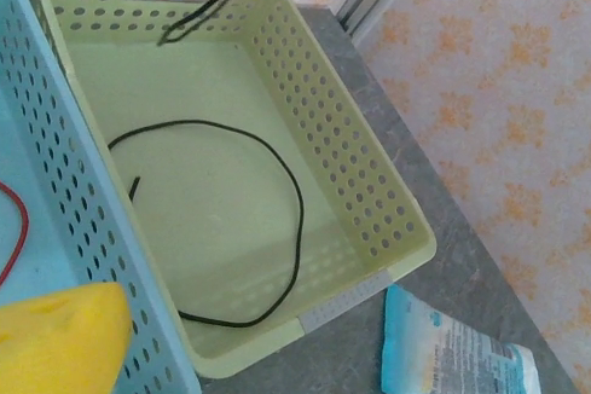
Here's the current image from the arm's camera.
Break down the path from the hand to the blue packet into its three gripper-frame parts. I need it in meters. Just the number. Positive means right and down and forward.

0.072, 0.280, 0.199

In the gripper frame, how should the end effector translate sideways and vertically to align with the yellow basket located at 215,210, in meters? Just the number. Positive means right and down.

-0.111, 0.145

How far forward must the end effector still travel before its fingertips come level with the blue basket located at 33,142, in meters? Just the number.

0.196

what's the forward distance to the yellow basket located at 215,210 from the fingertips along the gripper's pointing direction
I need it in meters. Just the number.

0.231

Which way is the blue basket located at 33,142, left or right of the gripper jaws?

left

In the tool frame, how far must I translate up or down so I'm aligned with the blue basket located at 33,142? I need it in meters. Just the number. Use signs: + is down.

0.068

